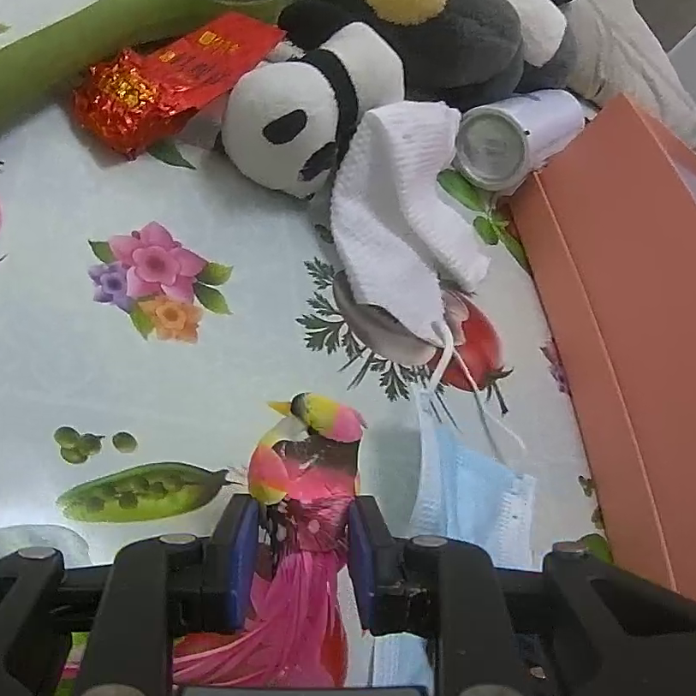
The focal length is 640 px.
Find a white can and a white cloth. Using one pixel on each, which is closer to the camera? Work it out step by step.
White can: pixel (508, 139), depth: about 39.9 cm
White cloth: pixel (398, 235), depth: about 32.4 cm
Depths: 32.4 < 39.9
Closer to the camera: white cloth
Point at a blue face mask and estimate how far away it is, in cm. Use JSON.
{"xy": [474, 498], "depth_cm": 24.2}
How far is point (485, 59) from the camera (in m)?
0.40
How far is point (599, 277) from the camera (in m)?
0.35
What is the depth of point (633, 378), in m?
0.31
